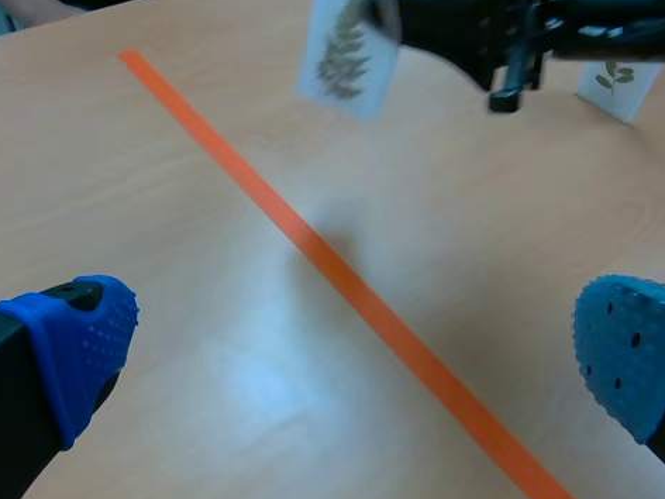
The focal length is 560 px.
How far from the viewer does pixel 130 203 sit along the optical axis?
15.68 inches

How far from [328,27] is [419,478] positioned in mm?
257

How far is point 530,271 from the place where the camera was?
0.386 metres

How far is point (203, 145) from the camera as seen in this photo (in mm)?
442

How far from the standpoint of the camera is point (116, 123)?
0.452 metres

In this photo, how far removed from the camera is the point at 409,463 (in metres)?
0.297

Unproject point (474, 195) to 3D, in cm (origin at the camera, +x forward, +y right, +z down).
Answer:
(42.8, 10.7, -4.1)

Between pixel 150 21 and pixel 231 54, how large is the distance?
0.098 metres

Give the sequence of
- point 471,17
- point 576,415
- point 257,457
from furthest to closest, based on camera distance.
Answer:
point 576,415 → point 257,457 → point 471,17

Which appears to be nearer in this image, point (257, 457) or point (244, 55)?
point (257, 457)

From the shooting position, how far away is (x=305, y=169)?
43.3cm

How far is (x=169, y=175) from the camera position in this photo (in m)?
0.418

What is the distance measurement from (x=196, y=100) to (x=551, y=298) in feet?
1.062

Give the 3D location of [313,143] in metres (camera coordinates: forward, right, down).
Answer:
(0.452, -0.016, -0.086)

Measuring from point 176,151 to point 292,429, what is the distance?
0.242 metres

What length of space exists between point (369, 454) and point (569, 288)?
18.4cm

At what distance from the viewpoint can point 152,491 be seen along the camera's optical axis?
0.910 feet

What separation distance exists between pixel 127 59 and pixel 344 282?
30.9cm

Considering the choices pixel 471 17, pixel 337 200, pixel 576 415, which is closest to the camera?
pixel 471 17

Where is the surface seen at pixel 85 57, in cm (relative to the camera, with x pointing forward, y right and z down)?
(50.5, -22.7, -17.6)

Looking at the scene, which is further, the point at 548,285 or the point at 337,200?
the point at 337,200

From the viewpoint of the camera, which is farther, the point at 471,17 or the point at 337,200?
the point at 337,200

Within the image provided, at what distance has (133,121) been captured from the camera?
17.84 inches
